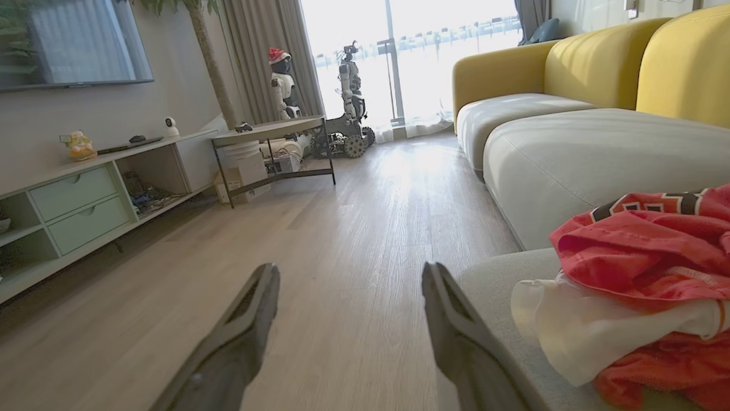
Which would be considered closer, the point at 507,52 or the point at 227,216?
the point at 227,216

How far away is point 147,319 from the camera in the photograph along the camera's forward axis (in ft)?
3.871

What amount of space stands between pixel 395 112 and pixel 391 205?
2.279m

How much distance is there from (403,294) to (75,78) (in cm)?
206.5

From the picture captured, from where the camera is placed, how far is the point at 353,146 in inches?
131.42

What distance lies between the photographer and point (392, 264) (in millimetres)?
1265

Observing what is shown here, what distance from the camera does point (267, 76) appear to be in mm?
3664

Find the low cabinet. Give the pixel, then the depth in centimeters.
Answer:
(73, 194), 148.9 centimeters

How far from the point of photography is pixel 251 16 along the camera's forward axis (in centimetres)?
351.0

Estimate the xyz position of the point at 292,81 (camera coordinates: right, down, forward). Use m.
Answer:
(-0.708, -1.201, 3.526)

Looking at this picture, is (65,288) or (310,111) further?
(310,111)

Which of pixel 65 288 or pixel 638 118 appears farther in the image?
pixel 65 288

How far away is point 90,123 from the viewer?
6.426ft

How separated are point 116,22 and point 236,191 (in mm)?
1272

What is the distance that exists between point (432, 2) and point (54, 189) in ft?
11.405

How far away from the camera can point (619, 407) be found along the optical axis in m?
0.243

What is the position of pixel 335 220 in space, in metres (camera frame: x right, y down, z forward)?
(-0.149, 0.074, 1.805)

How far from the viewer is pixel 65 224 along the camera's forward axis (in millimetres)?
1440
